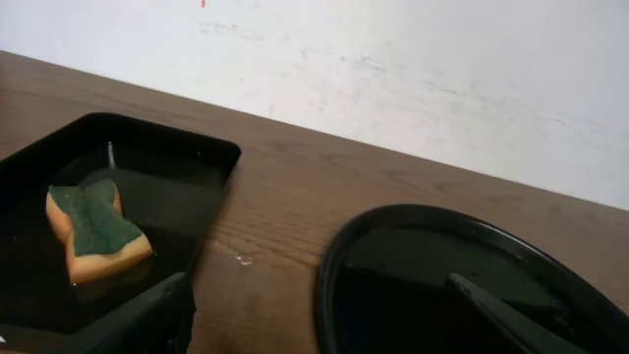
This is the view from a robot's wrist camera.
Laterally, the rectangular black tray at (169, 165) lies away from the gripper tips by 18 cm to the left.
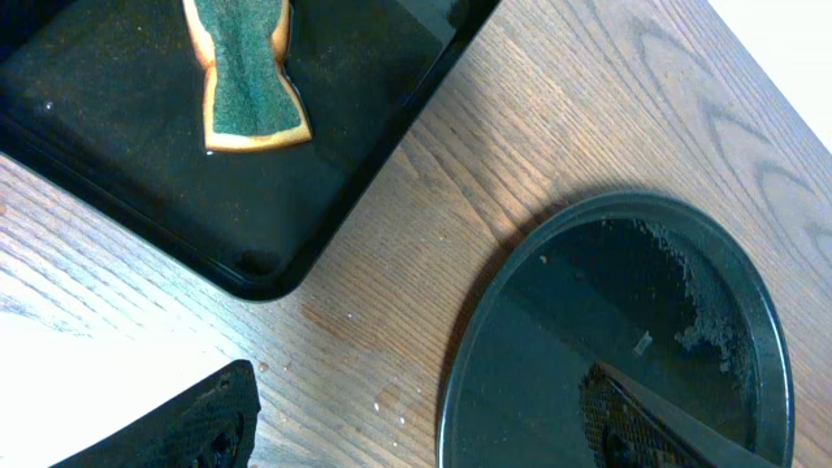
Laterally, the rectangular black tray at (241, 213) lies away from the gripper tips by 10 cm to the left.
